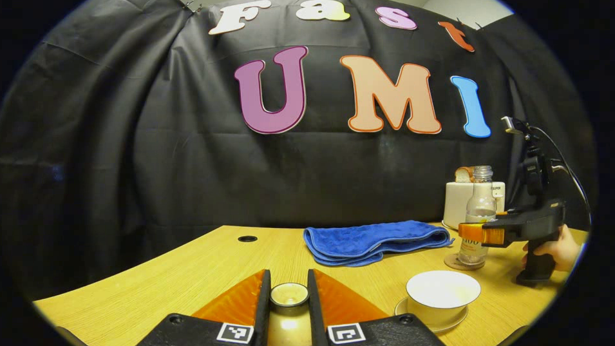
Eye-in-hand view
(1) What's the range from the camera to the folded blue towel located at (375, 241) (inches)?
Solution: 15.4 inches.
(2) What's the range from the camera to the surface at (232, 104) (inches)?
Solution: 25.6 inches.
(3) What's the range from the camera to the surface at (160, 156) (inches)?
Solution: 20.4 inches.
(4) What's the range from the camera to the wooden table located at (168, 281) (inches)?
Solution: 8.7 inches.
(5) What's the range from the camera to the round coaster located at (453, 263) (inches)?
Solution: 11.2 inches.
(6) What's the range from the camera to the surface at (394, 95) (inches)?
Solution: 23.2 inches.
